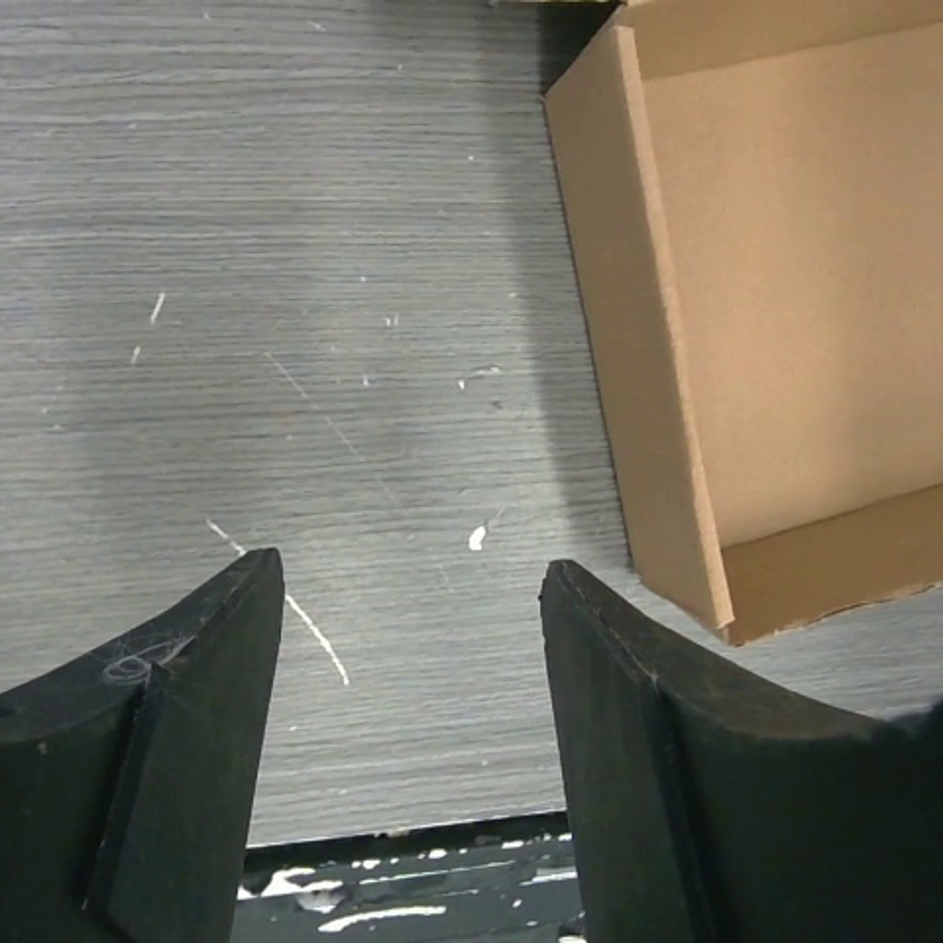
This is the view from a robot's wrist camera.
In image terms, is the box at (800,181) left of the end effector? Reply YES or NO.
NO

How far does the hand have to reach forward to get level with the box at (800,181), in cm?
18.7

